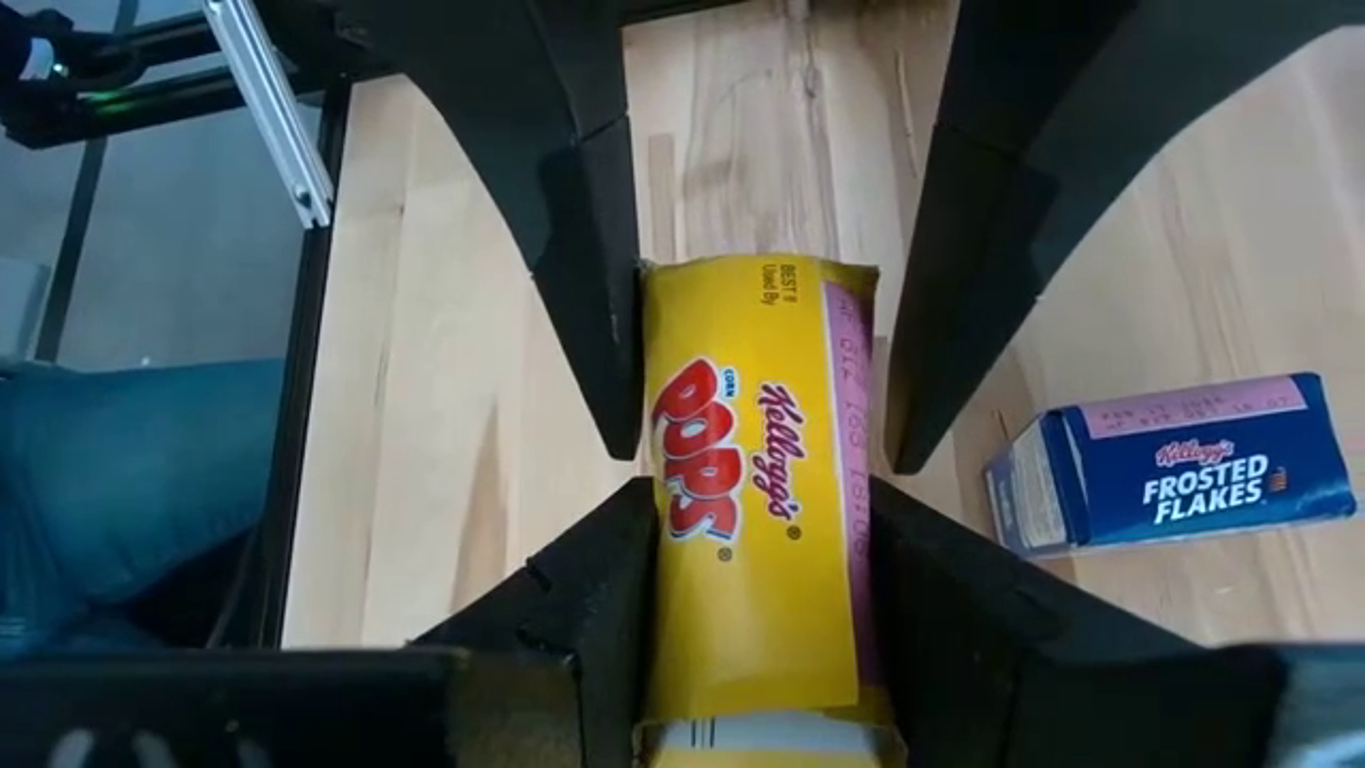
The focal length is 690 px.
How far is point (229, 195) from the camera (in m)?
1.605
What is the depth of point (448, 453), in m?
0.384
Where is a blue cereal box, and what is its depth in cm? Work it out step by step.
Pixel: (1206, 459)
Opposite edges: (1158, 395), (1176, 535)
Apparent span = √((1176 - 1158)² + (535 - 395)²) = 141 px
Real span ≈ 3.9 cm
Distance from the camera = focal length × real span / apparent span = 690 × 3.9 / 141 = 19.1 cm
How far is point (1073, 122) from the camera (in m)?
0.075
